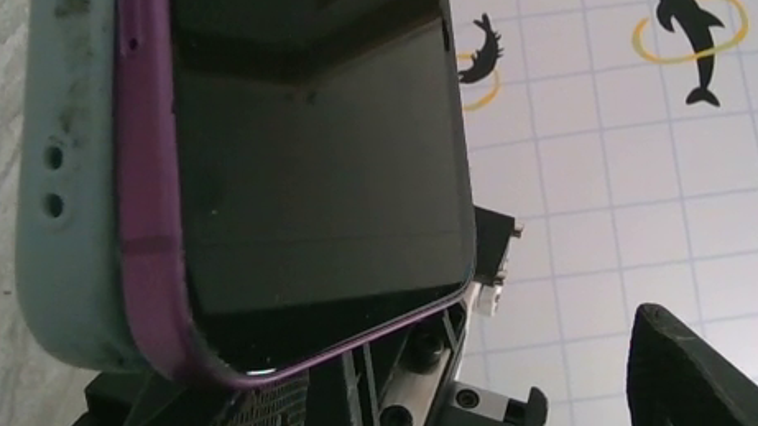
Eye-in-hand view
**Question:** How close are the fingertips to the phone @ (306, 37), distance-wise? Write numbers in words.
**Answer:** Two inches

